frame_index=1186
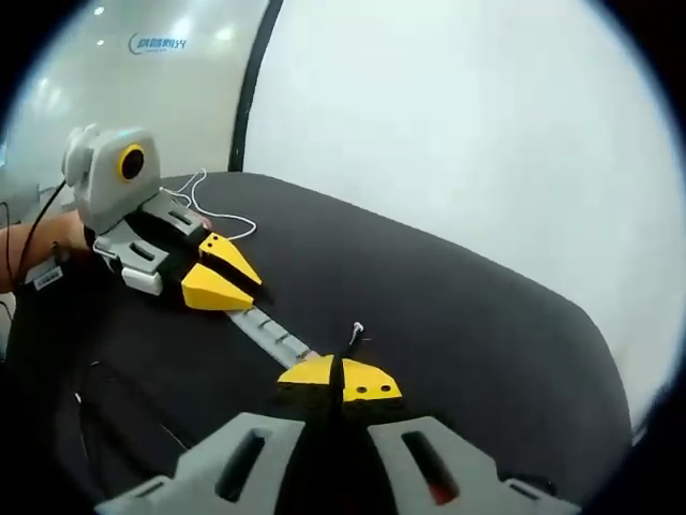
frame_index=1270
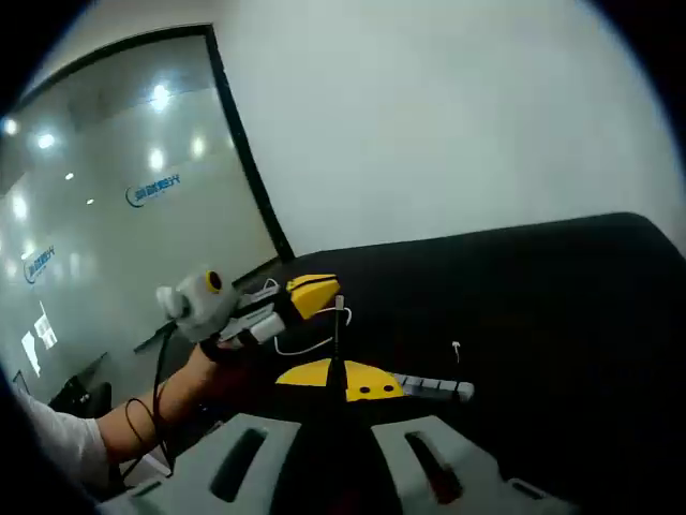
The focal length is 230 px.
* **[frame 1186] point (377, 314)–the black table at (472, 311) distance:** 4.4 inches
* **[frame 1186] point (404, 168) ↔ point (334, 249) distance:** 12.0 inches
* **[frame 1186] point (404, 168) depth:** 18.5 inches
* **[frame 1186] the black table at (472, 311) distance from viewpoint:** 8.2 inches
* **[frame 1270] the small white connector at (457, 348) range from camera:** 7.8 inches
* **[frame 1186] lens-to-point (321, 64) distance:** 19.8 inches
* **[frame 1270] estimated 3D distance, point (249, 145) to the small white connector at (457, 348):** 42.0 inches
